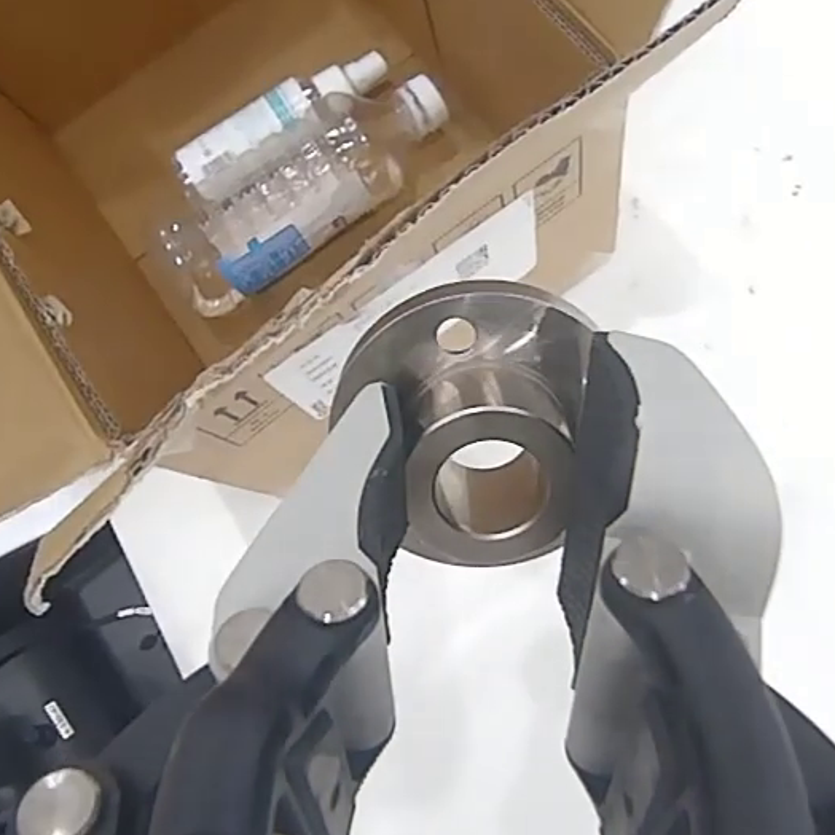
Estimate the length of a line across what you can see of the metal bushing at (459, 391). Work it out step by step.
Real size ≈ 4.8 cm
Edge pixels: (437, 560), (475, 282)
Apparent size = √((475 − 437)² + (560 − 282)²) = 281 px
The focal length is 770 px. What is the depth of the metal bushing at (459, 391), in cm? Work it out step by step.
Distance = focal length × real size / apparent size = 770 × 4.8 / 281 = 13.2 cm
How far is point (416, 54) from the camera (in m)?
0.481
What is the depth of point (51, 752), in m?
0.763
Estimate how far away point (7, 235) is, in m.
0.320
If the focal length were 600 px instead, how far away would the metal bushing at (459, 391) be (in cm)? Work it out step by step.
Distance = focal length × real size / apparent size = 600 × 4.8 / 281 = 10.2 cm
